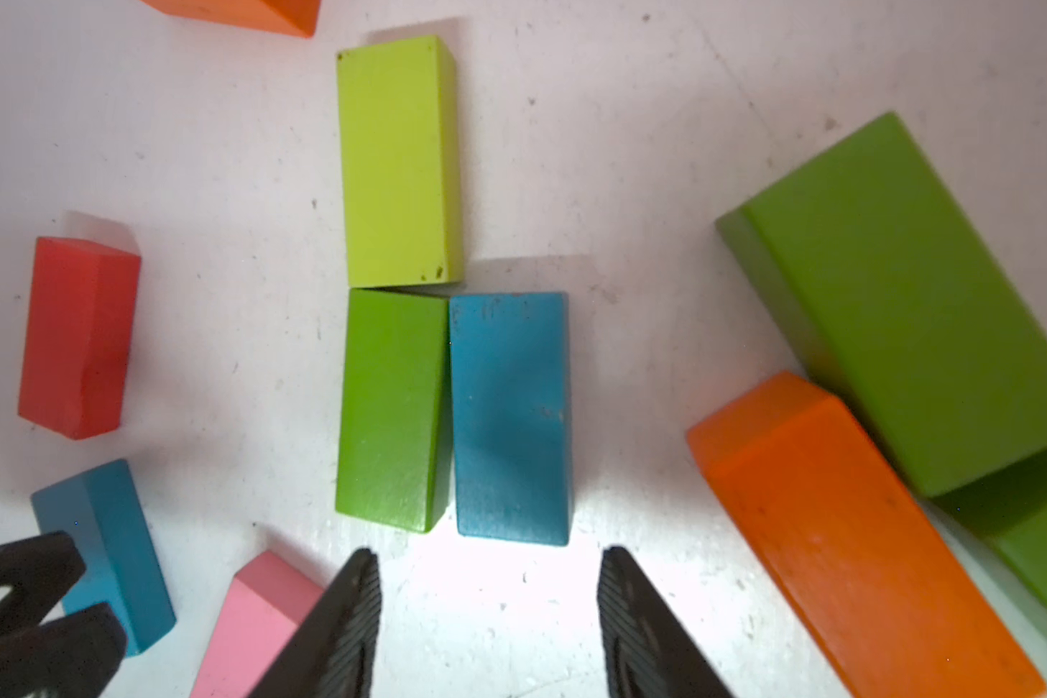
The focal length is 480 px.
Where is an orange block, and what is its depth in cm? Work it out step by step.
Pixel: (927, 657)
Edges: (796, 612), (926, 519)
Apparent size = √((926 − 796)² + (612 − 519)²) = 160 px
Physical size ≈ 2.9 cm
Distance = focal length × physical size ÷ apparent size = 480 × 2.9 ÷ 160 = 8.7 cm
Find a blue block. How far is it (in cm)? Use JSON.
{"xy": [93, 507], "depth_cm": 16.2}
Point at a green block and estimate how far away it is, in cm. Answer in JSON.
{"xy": [907, 325], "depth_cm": 8.7}
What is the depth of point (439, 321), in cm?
12.8
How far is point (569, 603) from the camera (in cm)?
13.6
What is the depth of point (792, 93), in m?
0.116
